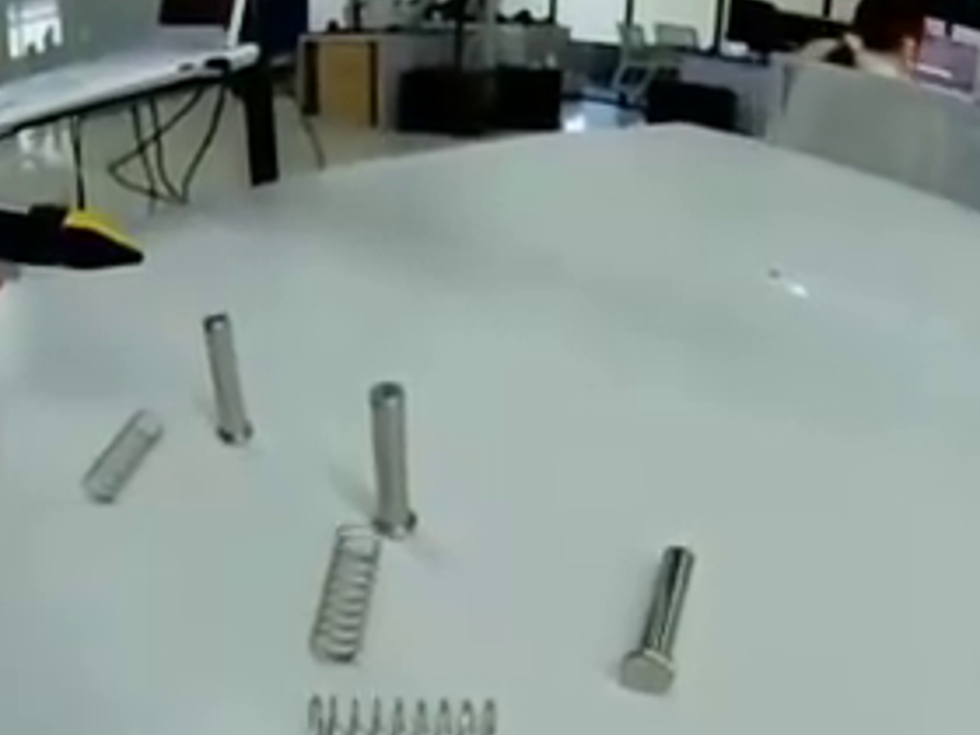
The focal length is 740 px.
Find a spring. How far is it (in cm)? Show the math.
Location: (404, 726)
Opposite edges: (309, 726), (495, 726)
Span in the image = 495 − 309 = 186 px
Actual span ≈ 5.4 cm
Distance from the camera = focal length × actual span ÷ span in the image = 740 × 5.4 ÷ 186 = 21.5 cm
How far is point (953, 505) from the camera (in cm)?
29.3
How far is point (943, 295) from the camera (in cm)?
53.2
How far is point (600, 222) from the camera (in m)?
0.621
